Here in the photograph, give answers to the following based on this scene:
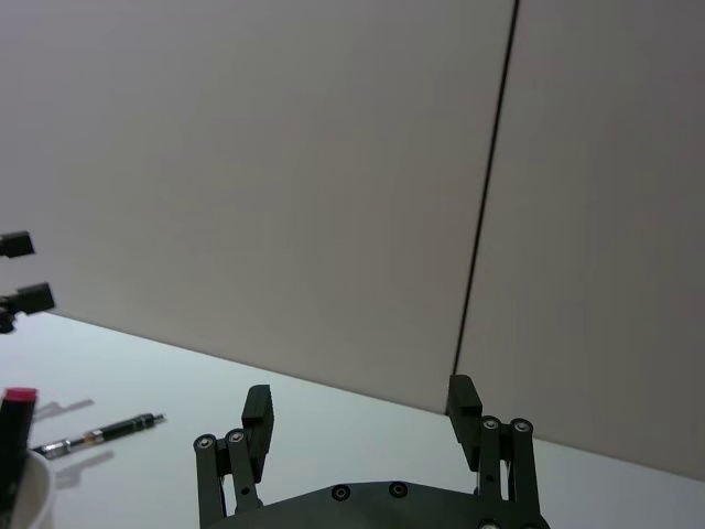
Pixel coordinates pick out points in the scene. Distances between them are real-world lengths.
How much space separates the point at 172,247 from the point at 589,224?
0.428m

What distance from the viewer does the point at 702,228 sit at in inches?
12.56

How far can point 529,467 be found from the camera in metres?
0.122

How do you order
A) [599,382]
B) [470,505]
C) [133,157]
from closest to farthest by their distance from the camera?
[470,505]
[599,382]
[133,157]

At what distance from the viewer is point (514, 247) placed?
1.217ft

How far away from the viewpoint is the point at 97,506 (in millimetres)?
324

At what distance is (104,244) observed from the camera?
0.539 meters

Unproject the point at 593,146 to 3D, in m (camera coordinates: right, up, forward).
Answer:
(0.184, 0.090, 0.326)

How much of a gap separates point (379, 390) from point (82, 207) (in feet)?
1.387

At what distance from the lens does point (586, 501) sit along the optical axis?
355 mm

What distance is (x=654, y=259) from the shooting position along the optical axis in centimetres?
33.6

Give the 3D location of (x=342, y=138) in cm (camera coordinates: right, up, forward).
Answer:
(-0.7, 11.5, 39.2)

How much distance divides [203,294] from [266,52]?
27.4 centimetres

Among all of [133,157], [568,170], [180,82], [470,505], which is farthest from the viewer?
[133,157]

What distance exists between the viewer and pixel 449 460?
391 mm

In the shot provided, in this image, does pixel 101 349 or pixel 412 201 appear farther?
pixel 101 349

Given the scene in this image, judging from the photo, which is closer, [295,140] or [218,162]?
[295,140]

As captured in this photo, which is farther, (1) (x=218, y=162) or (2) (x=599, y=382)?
(1) (x=218, y=162)

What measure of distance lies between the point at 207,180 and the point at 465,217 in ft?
0.876

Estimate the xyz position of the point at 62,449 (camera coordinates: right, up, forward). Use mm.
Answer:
(-241, -154, 360)

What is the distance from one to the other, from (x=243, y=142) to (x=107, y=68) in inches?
7.01

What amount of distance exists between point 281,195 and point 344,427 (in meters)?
0.236

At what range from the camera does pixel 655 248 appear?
33.4cm
